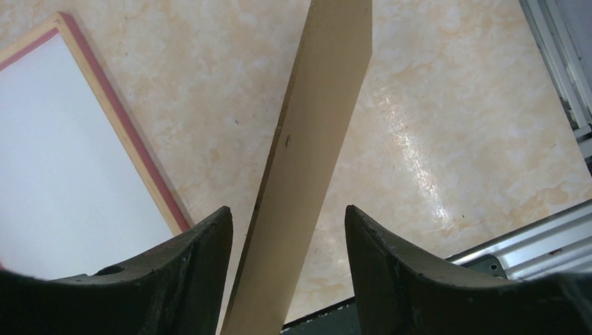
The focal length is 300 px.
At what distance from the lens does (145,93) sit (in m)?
0.423

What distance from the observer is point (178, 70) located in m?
0.413

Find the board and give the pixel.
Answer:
(322, 105)

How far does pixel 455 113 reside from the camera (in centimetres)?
38.5

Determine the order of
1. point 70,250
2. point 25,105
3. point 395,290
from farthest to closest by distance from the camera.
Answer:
point 70,250, point 25,105, point 395,290

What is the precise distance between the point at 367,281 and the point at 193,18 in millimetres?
413

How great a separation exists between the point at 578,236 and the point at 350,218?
1.448 feet

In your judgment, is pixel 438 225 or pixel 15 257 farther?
pixel 15 257

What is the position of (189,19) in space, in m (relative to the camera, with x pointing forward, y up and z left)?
(0.399, 0.199, 0.142)

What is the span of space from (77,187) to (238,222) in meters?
0.257

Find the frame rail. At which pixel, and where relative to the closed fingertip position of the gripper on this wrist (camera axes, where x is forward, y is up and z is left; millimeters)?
(119, 133), offset (275, 71, 246)

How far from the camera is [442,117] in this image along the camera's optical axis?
15.26 inches

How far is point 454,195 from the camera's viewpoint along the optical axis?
40.3cm

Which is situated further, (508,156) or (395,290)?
(508,156)

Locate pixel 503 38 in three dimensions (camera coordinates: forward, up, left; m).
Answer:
(0.364, 0.160, -0.253)

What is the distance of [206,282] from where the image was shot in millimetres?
100

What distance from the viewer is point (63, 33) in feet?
1.353

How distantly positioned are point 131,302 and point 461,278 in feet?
0.219

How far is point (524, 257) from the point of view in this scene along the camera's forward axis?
1.335 ft
